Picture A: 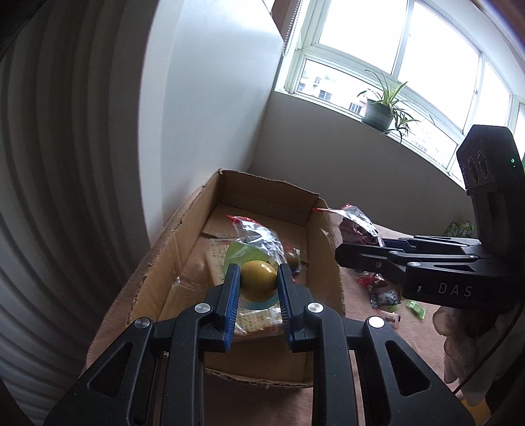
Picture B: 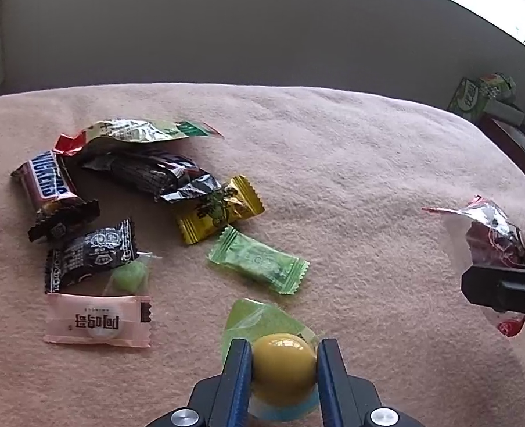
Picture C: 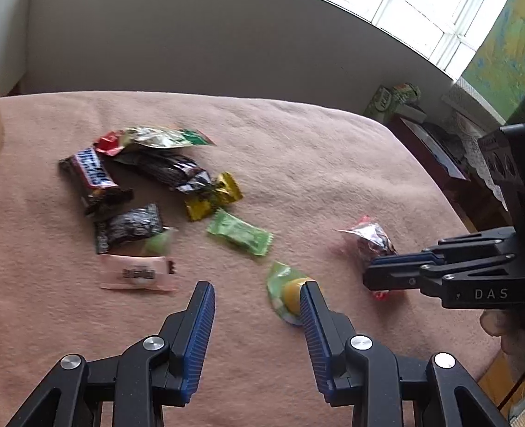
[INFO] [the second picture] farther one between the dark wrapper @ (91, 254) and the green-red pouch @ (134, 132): the green-red pouch
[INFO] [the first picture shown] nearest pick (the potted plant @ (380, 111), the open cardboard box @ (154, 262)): the open cardboard box
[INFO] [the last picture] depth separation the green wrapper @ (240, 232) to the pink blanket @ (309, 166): 9.3 cm
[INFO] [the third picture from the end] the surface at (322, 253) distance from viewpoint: 23.9 cm
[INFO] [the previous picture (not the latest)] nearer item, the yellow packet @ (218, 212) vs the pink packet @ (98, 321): the pink packet
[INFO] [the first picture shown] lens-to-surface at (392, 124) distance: 65.2 cm
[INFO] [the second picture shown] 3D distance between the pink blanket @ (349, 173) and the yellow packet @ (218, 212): 11.0 cm
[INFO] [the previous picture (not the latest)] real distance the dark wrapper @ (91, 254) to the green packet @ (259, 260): 8.1 cm
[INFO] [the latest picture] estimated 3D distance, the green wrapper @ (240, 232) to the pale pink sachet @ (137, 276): 8.3 cm
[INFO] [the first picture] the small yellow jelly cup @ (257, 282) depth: 11.2 cm
